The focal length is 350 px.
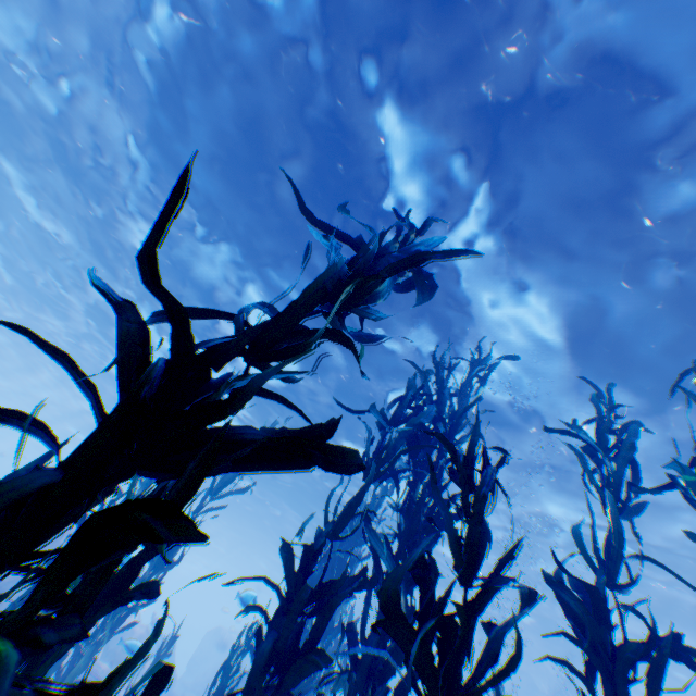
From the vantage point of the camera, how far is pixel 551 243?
8023mm

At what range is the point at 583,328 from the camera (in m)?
8.90

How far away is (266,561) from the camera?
36469 mm

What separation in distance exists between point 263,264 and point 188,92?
5.00m

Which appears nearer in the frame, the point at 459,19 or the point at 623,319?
the point at 459,19

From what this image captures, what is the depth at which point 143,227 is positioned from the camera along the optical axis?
1339 cm

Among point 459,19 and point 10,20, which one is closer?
point 459,19

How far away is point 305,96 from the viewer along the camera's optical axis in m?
8.30

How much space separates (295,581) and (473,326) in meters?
8.82

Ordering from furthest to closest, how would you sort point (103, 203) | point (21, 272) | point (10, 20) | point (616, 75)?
point (21, 272)
point (103, 203)
point (10, 20)
point (616, 75)

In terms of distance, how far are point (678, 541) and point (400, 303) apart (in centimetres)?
1252

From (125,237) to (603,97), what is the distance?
15777 mm

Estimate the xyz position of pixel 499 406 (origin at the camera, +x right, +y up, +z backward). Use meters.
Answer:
(5.02, -1.92, -11.51)

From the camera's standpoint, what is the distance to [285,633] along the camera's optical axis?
246cm

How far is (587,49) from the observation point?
603 cm

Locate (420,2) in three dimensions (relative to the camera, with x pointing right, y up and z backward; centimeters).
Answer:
(136, 648, -653)

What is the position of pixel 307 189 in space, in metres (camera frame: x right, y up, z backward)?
(-1.14, 4.41, -9.70)

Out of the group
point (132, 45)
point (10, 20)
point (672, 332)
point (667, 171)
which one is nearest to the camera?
point (667, 171)

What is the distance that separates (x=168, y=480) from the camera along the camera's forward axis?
1.34 m

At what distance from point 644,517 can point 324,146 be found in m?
15.5

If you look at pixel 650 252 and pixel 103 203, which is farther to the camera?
pixel 103 203

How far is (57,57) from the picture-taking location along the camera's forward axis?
34.2ft

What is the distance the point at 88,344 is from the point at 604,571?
26594 millimetres
